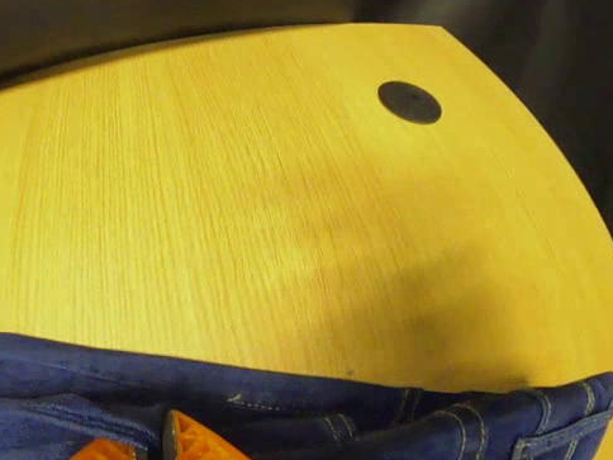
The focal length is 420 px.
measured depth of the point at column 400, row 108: 32 centimeters
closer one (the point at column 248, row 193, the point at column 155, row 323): the point at column 155, row 323
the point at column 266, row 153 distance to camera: 27 centimeters
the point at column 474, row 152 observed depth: 31 centimeters
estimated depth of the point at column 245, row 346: 20 centimeters
